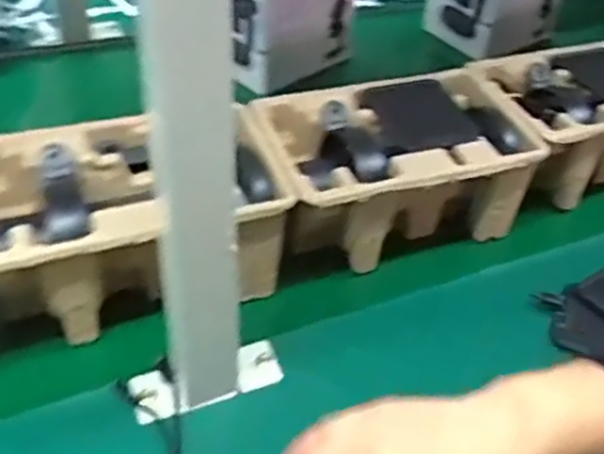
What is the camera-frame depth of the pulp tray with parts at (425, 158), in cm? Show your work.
Edge pixels: (291, 215), (549, 147)
Real size across the line of sight ≈ 24.4 cm
Size in pixels = sqrt((549 - 291)^2 + (215 - 147)^2) = 267 px
Focal length ≈ 740 px
Distance from the camera = focal length * real size / size in pixels = 740 * 24.4 / 267 = 67.6 cm
